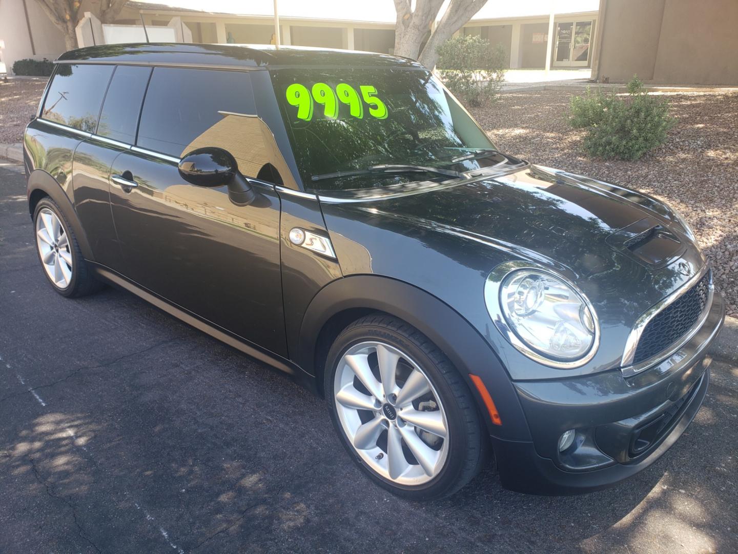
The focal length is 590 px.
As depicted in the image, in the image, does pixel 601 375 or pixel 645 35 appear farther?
pixel 645 35

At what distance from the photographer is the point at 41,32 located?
26.6m

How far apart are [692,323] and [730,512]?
787 millimetres

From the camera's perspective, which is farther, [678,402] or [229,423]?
[229,423]

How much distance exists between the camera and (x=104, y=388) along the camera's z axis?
11.2 ft

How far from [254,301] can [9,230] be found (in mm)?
4693

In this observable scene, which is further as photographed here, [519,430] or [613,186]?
[613,186]

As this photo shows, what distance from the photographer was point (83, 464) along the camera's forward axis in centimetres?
278

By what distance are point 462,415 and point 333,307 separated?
705mm

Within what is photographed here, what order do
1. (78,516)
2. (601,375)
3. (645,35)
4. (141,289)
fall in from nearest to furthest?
(601,375)
(78,516)
(141,289)
(645,35)

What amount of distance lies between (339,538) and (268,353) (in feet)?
3.25

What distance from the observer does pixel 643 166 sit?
712 cm

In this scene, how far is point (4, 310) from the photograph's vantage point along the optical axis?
4.40m

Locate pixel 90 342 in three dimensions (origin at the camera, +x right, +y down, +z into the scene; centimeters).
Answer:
(-184, 44, 393)

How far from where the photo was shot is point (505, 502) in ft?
8.32

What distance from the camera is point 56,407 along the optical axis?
3223 mm

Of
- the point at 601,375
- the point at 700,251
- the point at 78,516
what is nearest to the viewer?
the point at 601,375

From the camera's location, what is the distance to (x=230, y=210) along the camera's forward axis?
290 cm

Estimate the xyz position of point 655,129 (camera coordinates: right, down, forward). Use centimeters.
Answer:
(348, -179, 721)

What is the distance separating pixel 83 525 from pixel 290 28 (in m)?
32.6

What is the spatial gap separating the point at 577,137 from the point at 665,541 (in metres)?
7.34

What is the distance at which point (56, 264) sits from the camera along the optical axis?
15.0 feet

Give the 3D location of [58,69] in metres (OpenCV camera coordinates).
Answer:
(-2.35, -1.57, 4.49)
